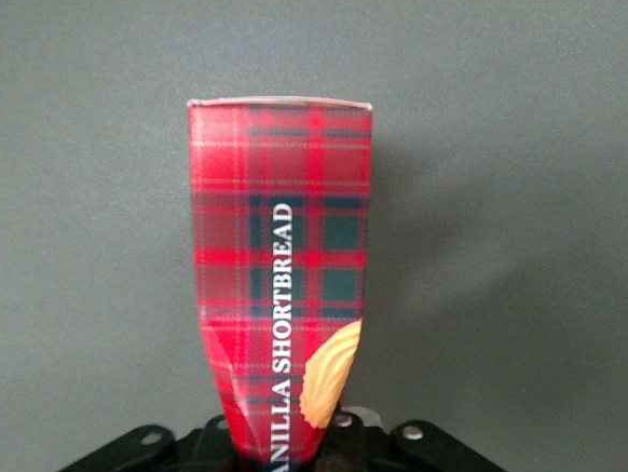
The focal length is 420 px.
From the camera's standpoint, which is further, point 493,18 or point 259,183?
point 493,18

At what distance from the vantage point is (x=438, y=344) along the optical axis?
0.653 feet

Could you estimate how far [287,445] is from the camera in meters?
0.094

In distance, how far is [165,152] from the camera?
19.7 centimetres

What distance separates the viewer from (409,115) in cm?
18.5

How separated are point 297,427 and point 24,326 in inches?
7.47

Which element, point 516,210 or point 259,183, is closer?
point 259,183

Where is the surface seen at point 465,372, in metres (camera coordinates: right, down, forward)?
(0.074, 0.066, 0.200)

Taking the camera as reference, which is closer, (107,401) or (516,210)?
(516,210)

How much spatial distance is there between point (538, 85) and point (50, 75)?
0.718 feet

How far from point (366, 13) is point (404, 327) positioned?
0.142m

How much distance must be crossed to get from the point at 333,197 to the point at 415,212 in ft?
0.365

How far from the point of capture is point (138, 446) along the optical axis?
10.4 centimetres

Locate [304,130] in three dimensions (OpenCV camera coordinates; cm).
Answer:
(-0.2, -2.2, 8.6)

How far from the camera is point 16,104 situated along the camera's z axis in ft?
0.655

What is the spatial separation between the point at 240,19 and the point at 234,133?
12.5cm

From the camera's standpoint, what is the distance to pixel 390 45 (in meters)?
0.182

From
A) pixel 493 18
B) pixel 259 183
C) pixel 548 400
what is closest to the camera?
pixel 259 183

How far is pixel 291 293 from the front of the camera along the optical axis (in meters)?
0.091

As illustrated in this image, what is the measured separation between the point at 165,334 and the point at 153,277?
0.098 ft

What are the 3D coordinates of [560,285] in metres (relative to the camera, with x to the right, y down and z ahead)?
(0.114, 0.023, 0.190)

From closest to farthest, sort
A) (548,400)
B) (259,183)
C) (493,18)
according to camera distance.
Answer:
1. (259,183)
2. (493,18)
3. (548,400)

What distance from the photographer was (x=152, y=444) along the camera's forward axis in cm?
10.5
